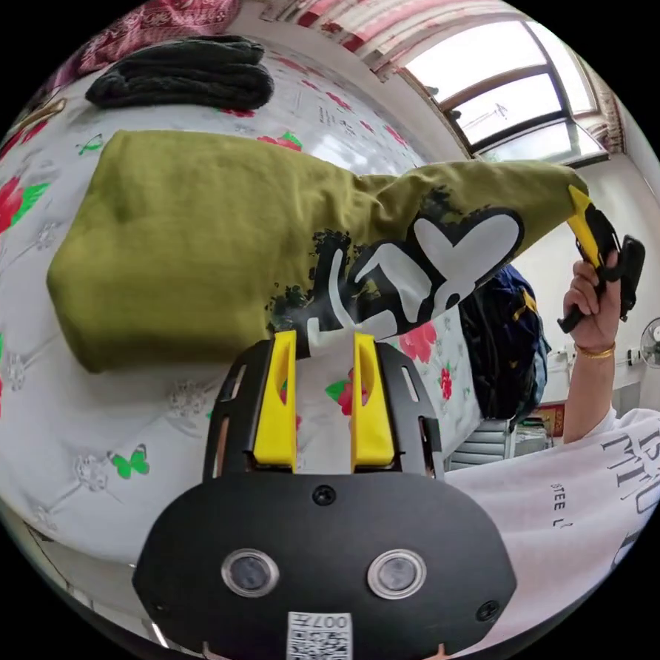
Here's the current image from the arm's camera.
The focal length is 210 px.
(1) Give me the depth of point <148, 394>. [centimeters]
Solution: 12 centimeters
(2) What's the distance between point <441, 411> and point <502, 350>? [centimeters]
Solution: 49 centimeters
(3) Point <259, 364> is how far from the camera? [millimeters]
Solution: 94 millimeters
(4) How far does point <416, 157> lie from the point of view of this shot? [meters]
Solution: 1.04 meters
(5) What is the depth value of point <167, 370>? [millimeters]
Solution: 135 millimeters
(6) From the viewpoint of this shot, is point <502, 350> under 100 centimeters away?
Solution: yes
